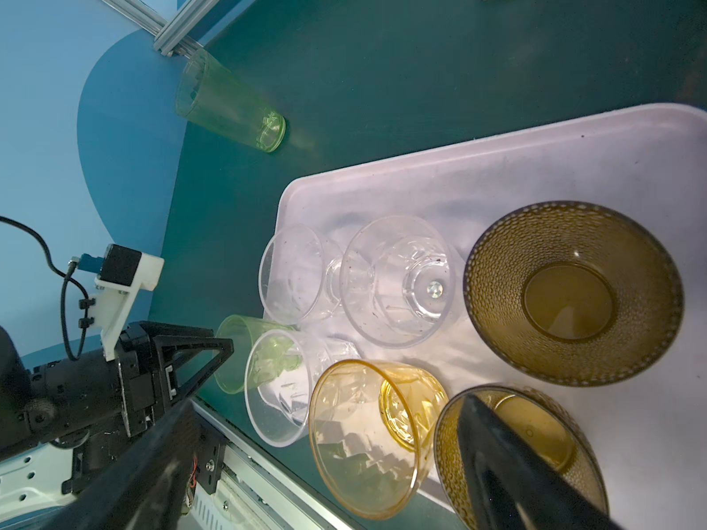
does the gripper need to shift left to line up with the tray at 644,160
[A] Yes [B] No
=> [B]
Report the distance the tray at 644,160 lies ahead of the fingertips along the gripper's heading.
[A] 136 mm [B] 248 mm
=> [A]
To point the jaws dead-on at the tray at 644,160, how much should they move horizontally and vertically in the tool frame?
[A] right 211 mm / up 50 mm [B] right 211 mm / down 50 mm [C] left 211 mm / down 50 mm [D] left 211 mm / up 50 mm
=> [A]
